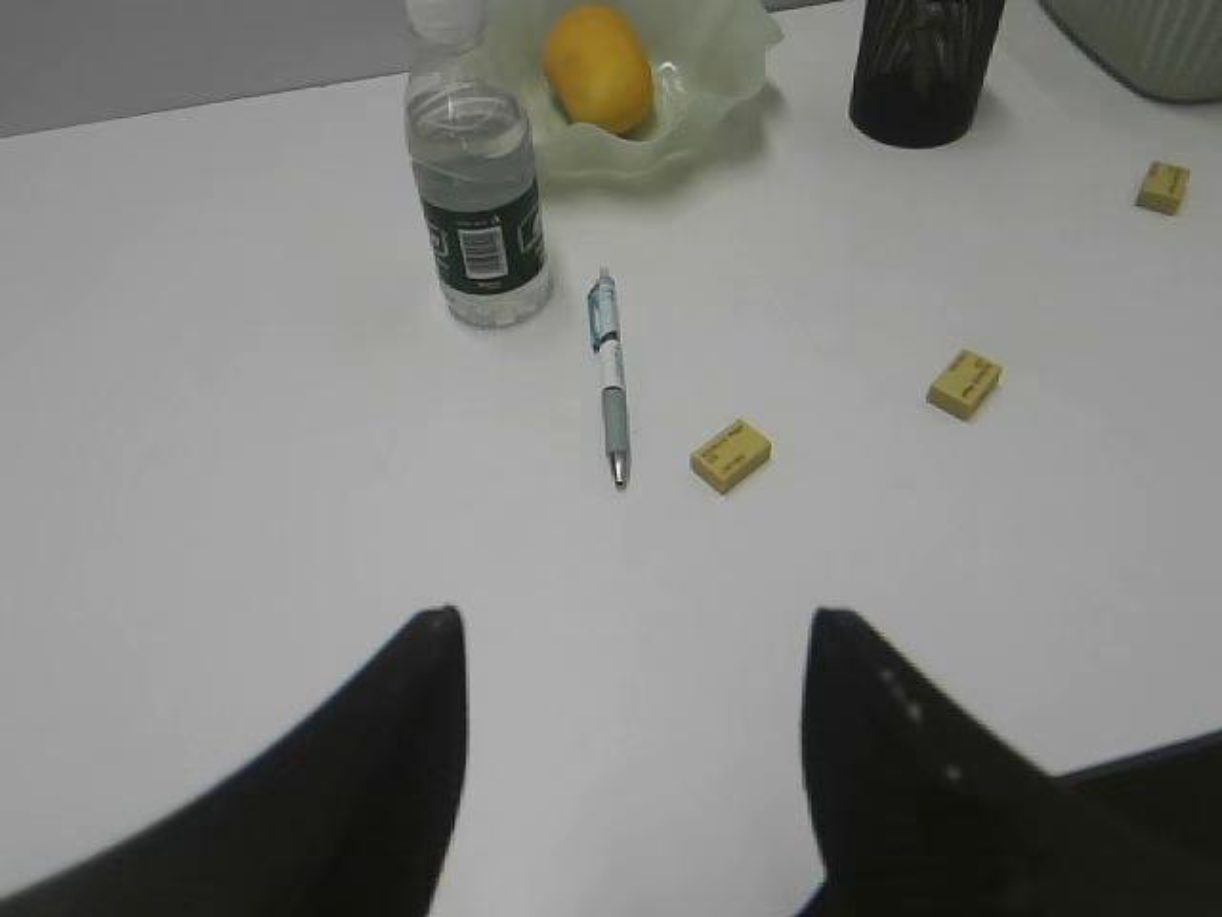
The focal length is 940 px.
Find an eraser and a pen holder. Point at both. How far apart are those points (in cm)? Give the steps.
Eraser: at (730, 455), depth ≈ 42.6 cm
Pen holder: at (927, 69), depth ≈ 56.5 cm
Gap in the image plane ≈ 26.3 cm
Depth gap = 56.5 - 42.6 = 13.9 cm
Distance = √(gap in the image plane² + depth gap²) = √(26.3² + 13.9²) = 29.7 cm
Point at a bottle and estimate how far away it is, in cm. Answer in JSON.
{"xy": [476, 191], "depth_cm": 44.0}
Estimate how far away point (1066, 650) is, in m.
0.369
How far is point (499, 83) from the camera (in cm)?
43.3
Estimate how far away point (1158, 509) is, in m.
0.409
